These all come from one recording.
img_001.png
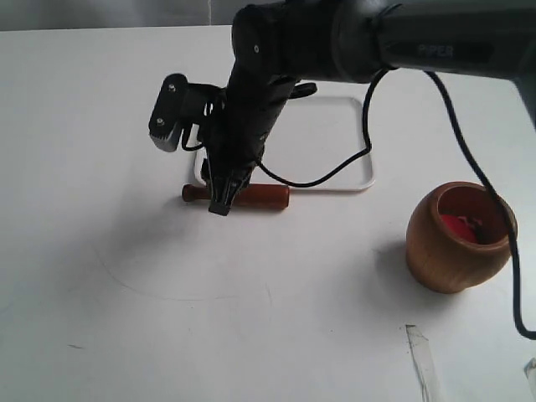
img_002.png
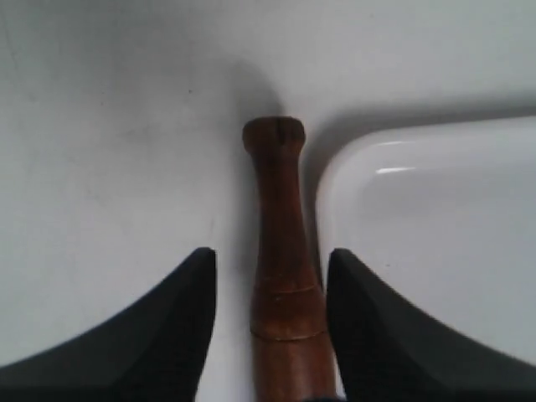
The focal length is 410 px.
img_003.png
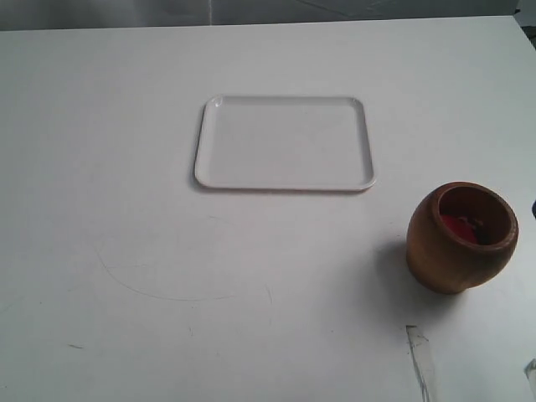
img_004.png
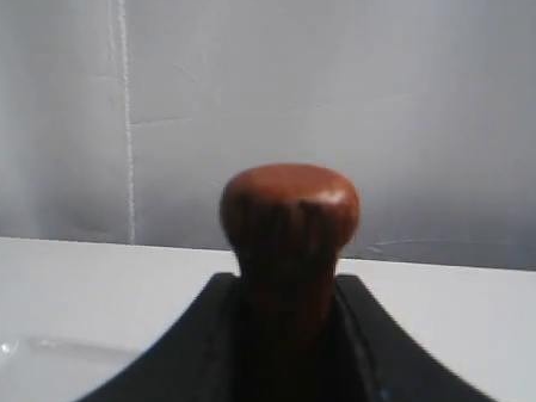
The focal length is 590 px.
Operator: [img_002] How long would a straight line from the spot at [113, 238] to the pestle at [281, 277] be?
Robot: 7.8 cm or so.
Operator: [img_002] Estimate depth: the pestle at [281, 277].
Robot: Its depth is about 15.2 cm.
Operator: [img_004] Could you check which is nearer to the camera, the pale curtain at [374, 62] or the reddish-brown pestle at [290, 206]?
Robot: The reddish-brown pestle is closer.
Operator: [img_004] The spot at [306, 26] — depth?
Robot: Roughly 74.6 cm from the viewpoint.
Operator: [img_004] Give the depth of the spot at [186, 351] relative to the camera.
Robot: I'd say 8.8 cm.
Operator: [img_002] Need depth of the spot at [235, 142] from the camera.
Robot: Roughly 18.3 cm.
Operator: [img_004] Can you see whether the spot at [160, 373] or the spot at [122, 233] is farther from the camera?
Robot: The spot at [122, 233], by depth.
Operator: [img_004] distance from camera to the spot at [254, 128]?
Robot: Depth: 81.0 cm.
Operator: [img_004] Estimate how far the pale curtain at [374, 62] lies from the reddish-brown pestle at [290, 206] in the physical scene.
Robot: approx 69.8 cm
